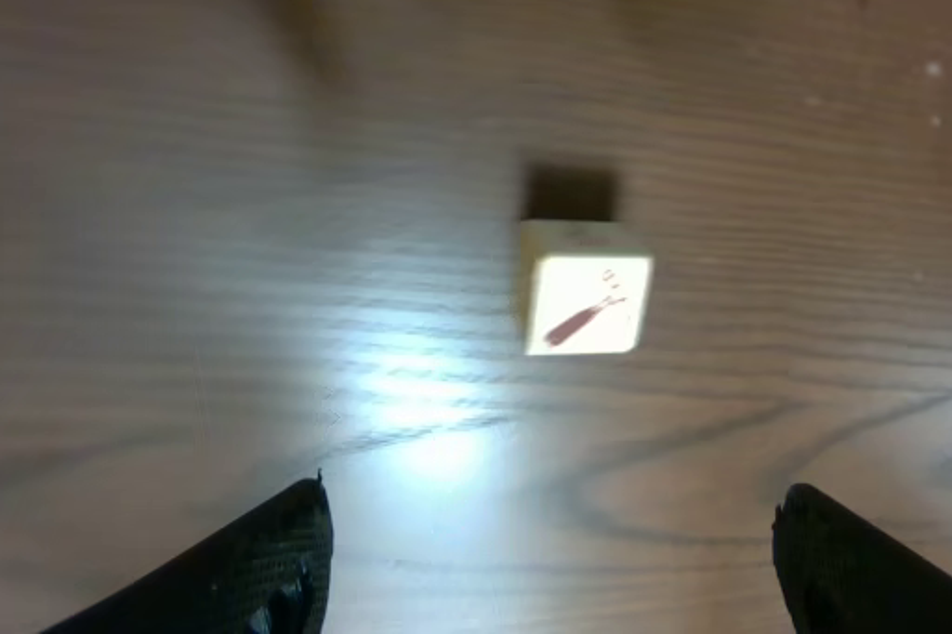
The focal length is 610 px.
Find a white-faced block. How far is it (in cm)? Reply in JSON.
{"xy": [584, 274], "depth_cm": 15.9}
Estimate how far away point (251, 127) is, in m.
0.152
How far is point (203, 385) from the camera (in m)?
0.177
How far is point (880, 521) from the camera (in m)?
0.292
